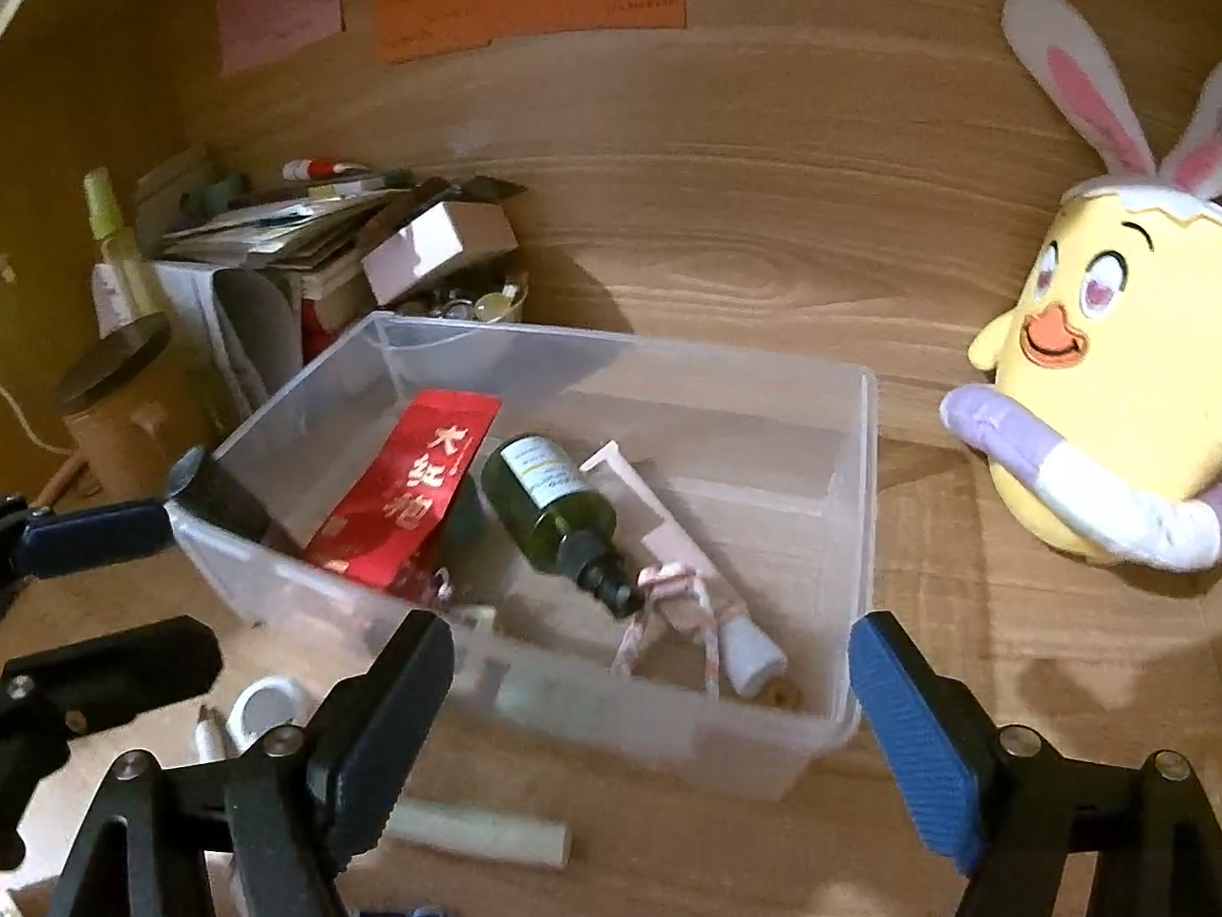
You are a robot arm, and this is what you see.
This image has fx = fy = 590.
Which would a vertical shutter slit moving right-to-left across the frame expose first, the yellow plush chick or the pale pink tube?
the yellow plush chick
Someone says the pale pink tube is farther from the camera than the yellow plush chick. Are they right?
yes
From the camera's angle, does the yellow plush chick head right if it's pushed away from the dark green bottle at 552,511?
yes
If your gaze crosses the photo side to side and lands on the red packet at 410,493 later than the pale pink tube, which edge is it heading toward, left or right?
left
